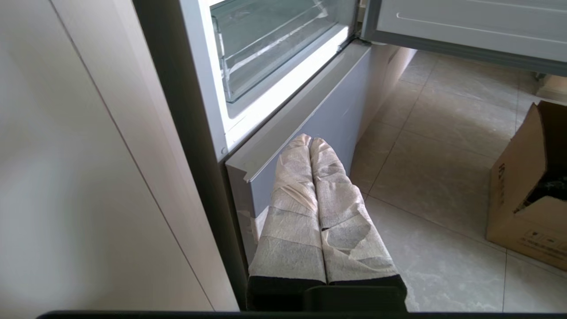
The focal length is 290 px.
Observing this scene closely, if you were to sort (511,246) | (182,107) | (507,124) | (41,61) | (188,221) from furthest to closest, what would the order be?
(507,124)
(511,246)
(188,221)
(182,107)
(41,61)

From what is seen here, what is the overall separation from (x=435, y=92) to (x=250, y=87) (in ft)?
6.670

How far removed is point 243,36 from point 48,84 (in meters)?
0.304

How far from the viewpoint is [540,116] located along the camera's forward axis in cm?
118.1

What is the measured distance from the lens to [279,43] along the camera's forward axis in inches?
23.28

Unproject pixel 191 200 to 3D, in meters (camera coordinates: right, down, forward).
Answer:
(-0.149, 0.061, 0.472)

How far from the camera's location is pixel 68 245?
30.9 cm

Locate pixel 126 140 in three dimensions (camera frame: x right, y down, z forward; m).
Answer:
(-0.174, -0.024, 0.323)

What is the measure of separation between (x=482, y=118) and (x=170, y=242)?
211.5 centimetres

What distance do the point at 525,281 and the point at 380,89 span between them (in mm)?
1055

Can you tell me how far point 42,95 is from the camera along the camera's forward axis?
0.775 ft

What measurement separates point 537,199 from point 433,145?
70.5 centimetres

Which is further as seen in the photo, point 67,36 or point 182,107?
point 182,107

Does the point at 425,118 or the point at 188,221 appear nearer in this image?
the point at 188,221

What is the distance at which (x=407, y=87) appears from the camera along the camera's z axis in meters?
2.172

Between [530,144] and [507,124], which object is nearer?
[530,144]

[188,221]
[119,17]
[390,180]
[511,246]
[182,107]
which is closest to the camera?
[119,17]

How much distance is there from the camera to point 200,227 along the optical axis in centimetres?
52.7

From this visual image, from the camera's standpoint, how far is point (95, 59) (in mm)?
261

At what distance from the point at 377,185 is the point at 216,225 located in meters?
1.076

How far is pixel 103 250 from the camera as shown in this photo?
1.159 feet

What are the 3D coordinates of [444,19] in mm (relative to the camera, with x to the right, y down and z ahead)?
(362, -322, 652)

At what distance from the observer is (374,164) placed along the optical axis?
1592 mm
